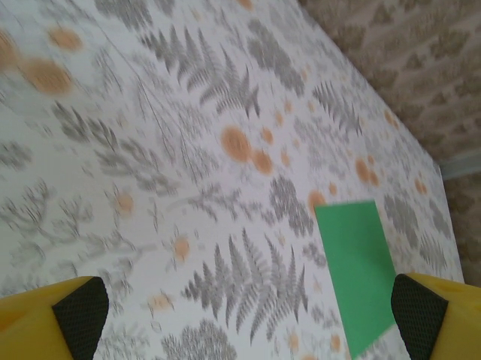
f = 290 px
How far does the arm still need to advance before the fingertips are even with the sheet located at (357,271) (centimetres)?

24.3 centimetres

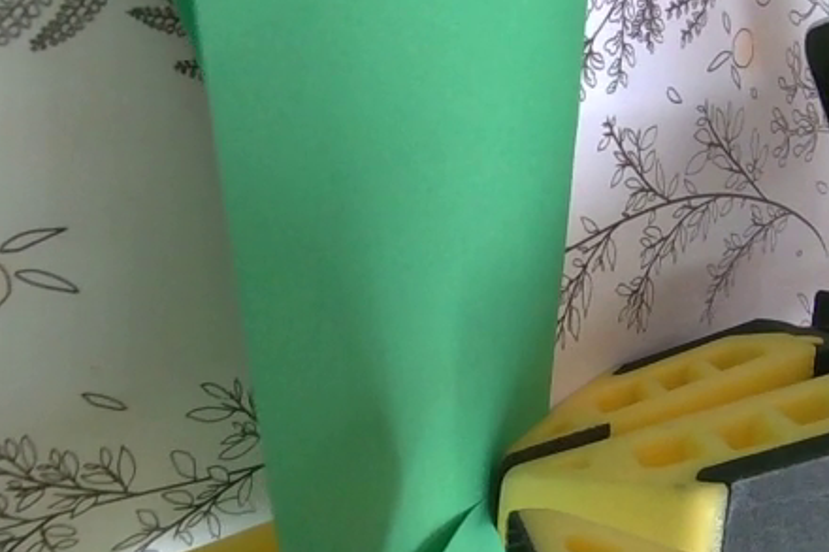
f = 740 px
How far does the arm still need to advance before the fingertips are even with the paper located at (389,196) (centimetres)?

1.2 centimetres

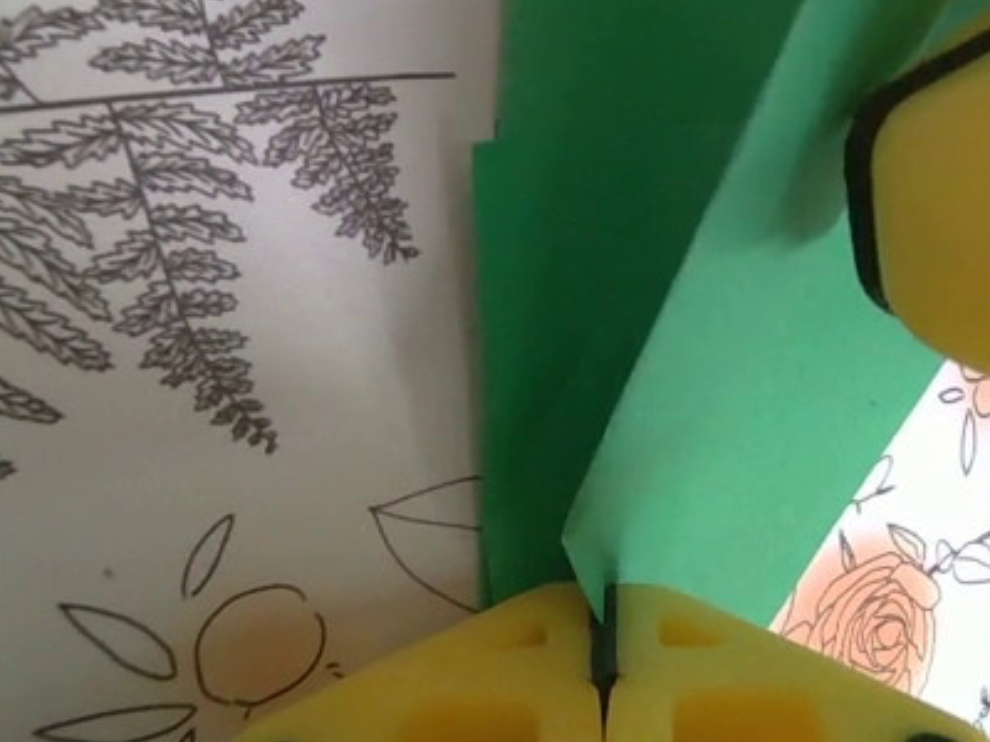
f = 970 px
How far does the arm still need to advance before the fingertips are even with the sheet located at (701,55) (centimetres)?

2.2 centimetres

